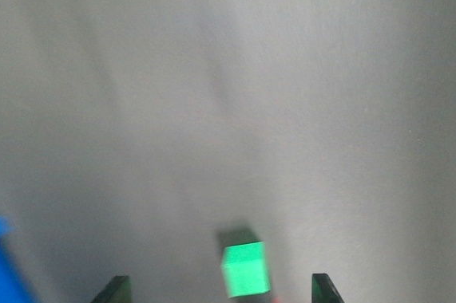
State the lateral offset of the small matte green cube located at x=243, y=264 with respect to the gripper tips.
Right 12 mm.
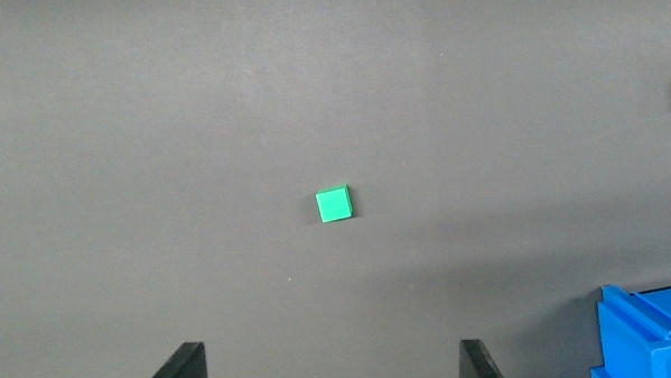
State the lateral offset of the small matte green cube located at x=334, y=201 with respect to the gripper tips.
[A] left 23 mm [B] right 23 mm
[A]
